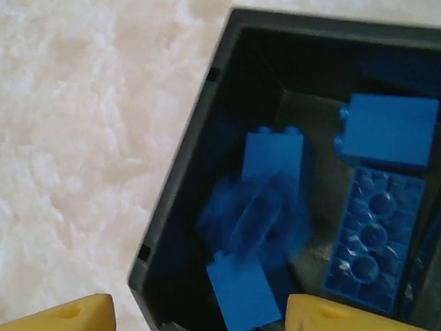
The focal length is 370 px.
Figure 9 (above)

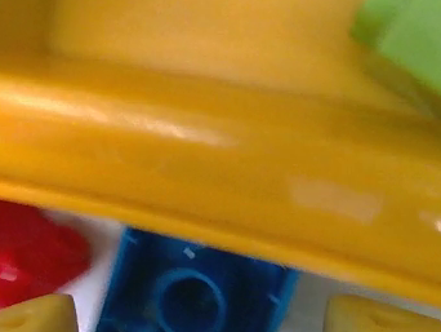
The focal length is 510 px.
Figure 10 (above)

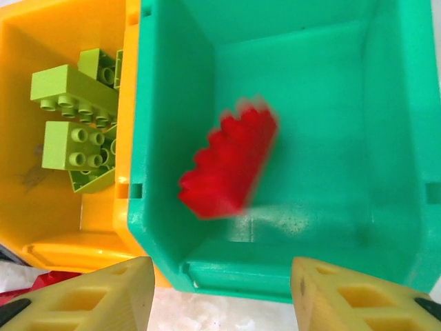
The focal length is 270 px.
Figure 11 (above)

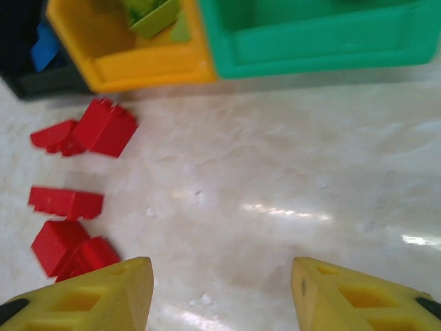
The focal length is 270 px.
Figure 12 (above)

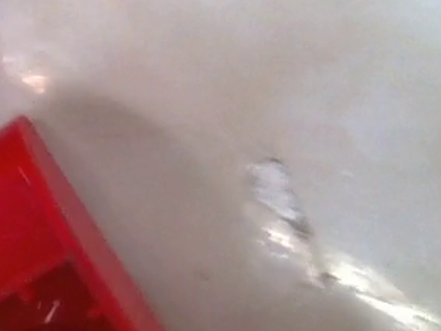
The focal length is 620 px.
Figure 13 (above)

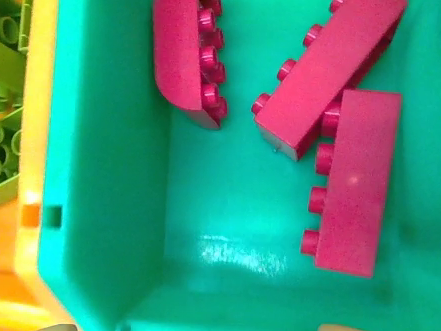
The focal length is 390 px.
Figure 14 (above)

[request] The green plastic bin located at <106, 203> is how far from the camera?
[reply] Approximately 129 mm
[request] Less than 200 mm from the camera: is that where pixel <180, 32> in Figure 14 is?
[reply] Yes
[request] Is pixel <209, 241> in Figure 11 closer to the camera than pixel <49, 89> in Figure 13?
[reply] No
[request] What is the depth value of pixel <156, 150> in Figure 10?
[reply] Approximately 67 mm
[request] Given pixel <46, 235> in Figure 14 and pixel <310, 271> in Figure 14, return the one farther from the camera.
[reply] Pixel <310, 271> in Figure 14
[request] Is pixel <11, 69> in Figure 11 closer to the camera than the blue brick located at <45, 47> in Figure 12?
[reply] Yes
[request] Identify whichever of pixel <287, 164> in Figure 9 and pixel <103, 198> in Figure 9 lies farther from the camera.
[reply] Pixel <103, 198> in Figure 9
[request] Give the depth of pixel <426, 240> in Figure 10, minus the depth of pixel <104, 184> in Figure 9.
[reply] -227 mm
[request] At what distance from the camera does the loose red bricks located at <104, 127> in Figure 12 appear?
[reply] Approximately 223 mm
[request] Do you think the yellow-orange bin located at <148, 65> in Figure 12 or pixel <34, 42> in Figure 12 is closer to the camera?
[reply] The yellow-orange bin located at <148, 65> in Figure 12
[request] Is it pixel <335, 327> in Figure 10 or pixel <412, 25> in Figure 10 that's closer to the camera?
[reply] Pixel <412, 25> in Figure 10
